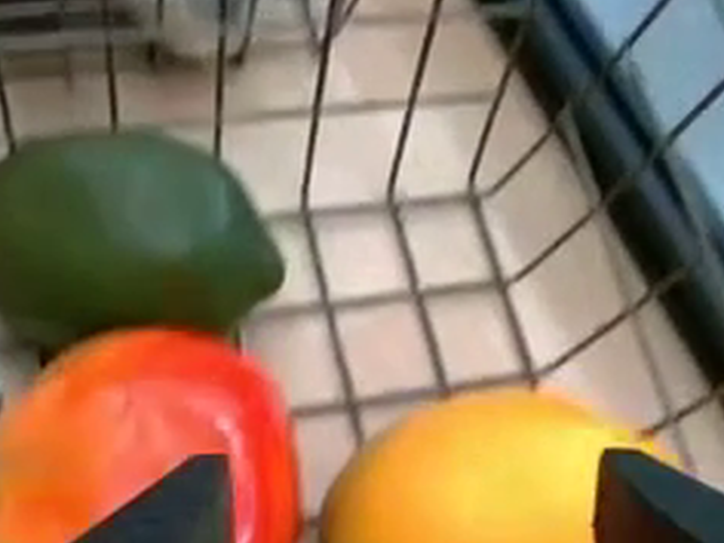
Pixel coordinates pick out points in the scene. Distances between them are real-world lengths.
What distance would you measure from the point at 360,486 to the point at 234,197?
0.235ft

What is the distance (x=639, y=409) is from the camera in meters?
0.277

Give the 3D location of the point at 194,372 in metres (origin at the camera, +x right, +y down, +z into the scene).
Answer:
(-0.032, 0.019, 0.188)

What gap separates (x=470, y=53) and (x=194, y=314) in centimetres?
14.6

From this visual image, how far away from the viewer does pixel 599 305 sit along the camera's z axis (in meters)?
0.291

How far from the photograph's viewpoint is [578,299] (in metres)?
0.290

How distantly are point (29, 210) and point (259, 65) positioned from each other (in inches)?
4.26

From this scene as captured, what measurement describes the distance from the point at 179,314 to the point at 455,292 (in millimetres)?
91

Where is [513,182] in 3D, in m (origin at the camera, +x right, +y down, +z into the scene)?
(0.045, -0.026, 0.306)

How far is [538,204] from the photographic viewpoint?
30.3 cm

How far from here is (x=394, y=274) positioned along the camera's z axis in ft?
0.932

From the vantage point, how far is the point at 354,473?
21.9 centimetres

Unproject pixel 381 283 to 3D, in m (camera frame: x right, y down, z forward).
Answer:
(0.005, 0.004, 0.282)

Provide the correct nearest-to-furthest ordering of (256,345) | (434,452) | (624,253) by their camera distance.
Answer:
(434,452) < (256,345) < (624,253)

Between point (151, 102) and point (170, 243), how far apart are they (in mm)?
90

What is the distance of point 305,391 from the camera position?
0.861 feet

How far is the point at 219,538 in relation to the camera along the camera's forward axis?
92mm

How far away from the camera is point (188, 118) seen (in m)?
0.296

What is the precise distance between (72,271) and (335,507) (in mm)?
78

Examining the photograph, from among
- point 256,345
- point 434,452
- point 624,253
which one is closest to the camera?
point 434,452

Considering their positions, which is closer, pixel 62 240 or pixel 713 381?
pixel 62 240

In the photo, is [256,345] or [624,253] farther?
[624,253]

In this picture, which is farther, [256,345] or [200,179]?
[256,345]
